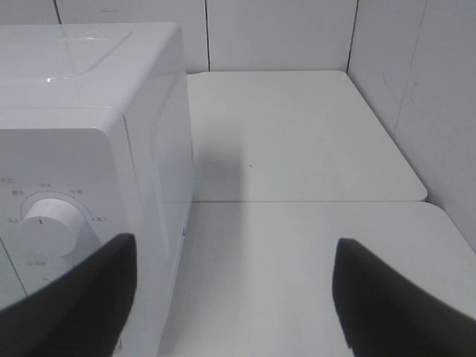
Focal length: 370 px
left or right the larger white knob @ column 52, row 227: Left
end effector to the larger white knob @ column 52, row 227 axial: 11 cm
